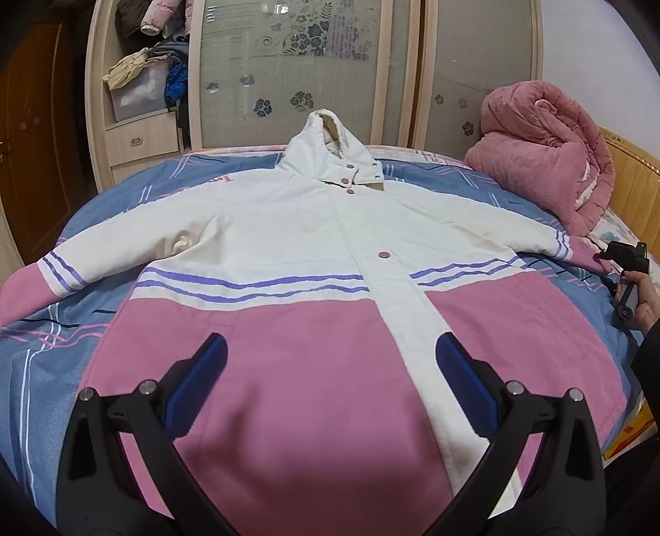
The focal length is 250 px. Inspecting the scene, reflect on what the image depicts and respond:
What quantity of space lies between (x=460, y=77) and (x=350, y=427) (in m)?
1.376

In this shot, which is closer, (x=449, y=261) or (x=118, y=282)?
(x=118, y=282)

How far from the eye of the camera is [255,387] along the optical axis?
14.8 centimetres

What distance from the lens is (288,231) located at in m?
0.336

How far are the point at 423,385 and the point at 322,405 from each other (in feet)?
0.251

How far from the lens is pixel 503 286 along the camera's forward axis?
0.258 meters

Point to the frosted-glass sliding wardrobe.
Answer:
[288, 70]

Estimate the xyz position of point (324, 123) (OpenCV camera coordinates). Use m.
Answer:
(-0.014, -0.351, 0.577)

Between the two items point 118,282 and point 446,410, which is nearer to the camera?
point 446,410

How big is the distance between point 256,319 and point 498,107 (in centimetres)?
110.7

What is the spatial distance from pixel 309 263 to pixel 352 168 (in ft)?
0.961

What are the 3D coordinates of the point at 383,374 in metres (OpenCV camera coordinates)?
(0.039, 0.083, 0.171)

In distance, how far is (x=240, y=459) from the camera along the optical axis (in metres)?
0.106

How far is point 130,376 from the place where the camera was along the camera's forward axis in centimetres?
12.6

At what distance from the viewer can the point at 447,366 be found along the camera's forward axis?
0.096 meters

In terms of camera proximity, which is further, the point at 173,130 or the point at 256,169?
the point at 173,130

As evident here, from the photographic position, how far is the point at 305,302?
0.228 m

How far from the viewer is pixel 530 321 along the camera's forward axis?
0.681ft
